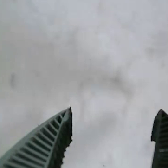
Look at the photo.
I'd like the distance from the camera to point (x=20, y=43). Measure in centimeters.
I'd say 15.1 cm.
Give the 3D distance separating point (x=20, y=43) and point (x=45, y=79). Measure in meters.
My estimate is 0.031 m.
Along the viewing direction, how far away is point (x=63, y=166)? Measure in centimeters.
It's roughly 16.0 cm from the lens.
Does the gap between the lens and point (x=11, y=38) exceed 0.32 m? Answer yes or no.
No.
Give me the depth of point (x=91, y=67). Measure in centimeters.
Depth: 15.1 cm.
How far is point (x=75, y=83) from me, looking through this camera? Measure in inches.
6.0 in or so.
